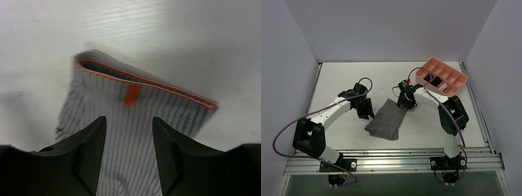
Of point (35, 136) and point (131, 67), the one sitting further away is point (35, 136).
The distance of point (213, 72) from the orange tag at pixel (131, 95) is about 86 millimetres.
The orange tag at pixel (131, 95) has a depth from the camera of 180 millimetres.
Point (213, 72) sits 157 millimetres from the camera.
